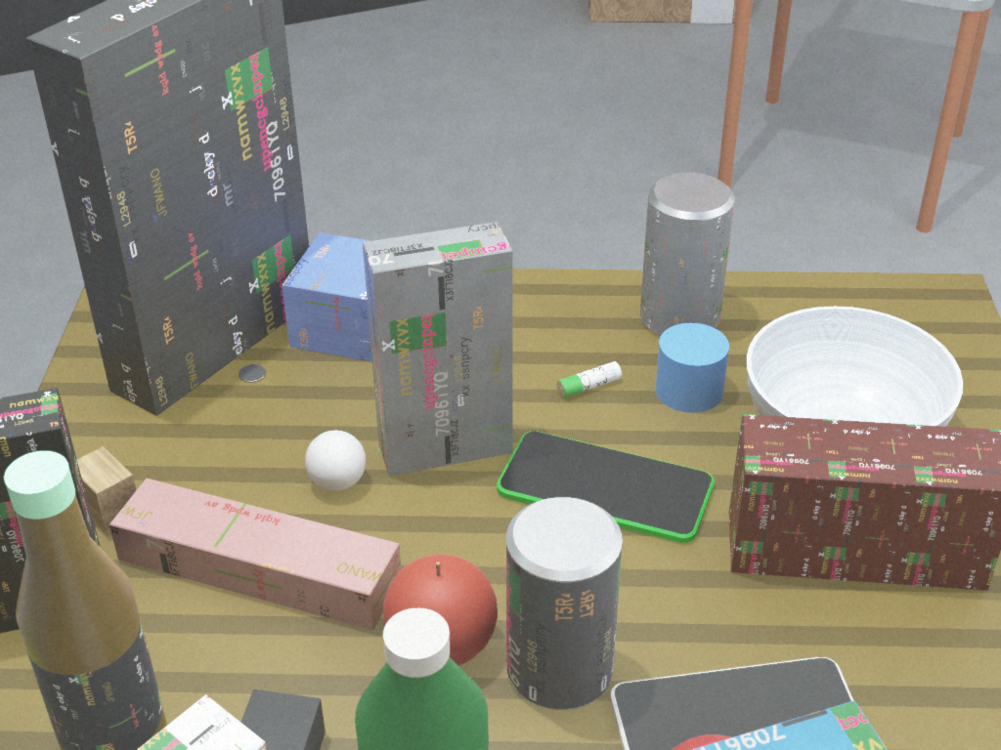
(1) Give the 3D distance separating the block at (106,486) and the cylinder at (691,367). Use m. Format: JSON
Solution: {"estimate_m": 0.424}
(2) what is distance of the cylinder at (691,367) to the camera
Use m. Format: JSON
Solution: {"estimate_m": 1.032}
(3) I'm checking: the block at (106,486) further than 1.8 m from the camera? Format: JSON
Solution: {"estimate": false}
